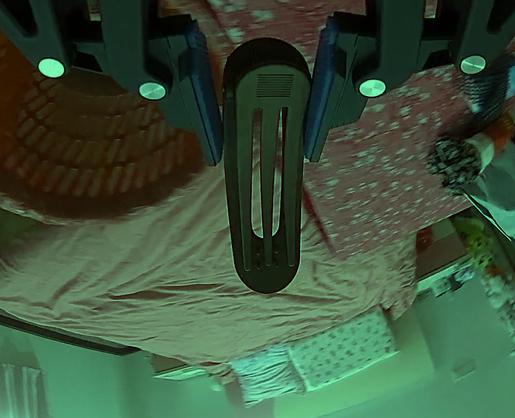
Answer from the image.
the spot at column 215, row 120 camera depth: 10 cm
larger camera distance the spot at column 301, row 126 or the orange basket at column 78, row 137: the orange basket at column 78, row 137
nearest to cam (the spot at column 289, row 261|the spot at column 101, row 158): the spot at column 289, row 261
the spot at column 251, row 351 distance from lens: 202 cm
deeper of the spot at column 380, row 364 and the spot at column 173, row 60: the spot at column 380, row 364
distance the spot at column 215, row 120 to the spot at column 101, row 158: 34 cm
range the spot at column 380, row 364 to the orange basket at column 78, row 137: 221 cm
